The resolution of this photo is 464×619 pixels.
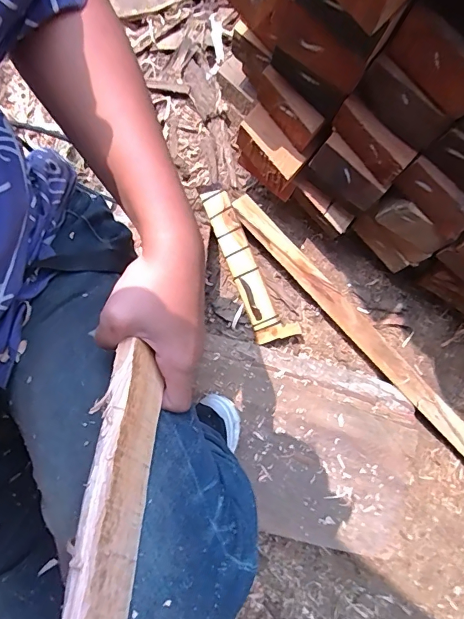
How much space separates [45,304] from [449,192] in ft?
1.823

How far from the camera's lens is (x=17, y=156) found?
35.4 centimetres

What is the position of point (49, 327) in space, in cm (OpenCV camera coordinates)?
(-15.8, 1.7, 36.0)

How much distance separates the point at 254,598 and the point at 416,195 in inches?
33.43

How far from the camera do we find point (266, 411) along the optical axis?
757 millimetres

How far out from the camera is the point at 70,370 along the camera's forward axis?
13.07 inches

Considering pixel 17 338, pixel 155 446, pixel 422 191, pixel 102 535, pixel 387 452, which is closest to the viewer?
pixel 102 535

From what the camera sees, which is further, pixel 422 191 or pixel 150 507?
pixel 422 191

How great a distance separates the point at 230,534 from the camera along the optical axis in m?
0.318

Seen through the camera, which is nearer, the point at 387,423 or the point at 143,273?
the point at 143,273

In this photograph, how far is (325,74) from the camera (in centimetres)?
59.0

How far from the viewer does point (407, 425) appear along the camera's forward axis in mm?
783

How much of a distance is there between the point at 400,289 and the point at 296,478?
451 mm

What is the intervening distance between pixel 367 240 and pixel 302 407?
1.136ft

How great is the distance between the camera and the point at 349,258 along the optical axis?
89.9 centimetres

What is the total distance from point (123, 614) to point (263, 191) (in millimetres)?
814

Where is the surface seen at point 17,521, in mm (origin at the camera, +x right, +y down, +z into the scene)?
(-259, 258, 484)

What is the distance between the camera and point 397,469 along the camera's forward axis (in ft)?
2.503

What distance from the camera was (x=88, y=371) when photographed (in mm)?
331

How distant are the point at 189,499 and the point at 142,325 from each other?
129 mm

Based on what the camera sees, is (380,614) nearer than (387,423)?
No

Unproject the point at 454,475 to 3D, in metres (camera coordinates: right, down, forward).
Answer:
(0.472, 0.355, 0.872)

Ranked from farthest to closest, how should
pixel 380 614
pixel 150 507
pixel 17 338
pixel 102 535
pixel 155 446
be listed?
pixel 380 614 > pixel 17 338 > pixel 155 446 > pixel 150 507 > pixel 102 535
